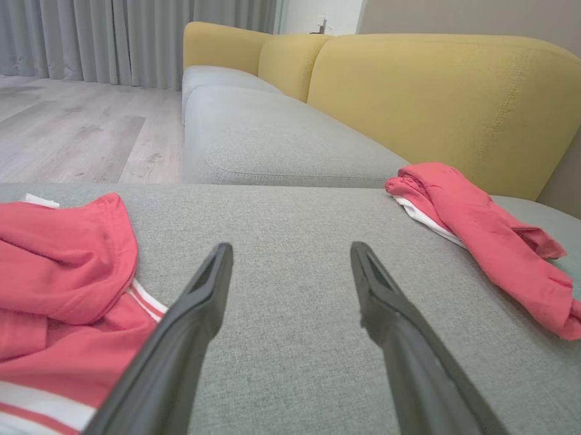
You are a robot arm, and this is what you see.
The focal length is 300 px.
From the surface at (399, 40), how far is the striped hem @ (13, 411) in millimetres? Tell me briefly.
Approximately 1200mm.

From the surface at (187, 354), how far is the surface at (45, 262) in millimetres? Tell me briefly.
Approximately 174mm.

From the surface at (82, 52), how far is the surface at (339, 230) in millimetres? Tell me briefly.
Approximately 3604mm.

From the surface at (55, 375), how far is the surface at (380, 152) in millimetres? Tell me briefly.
Approximately 774mm.

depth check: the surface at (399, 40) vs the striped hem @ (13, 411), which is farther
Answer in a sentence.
The surface at (399, 40) sits farther back.

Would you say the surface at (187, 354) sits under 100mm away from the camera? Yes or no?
Yes.

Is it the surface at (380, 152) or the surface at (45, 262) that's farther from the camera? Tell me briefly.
Probably the surface at (380, 152).

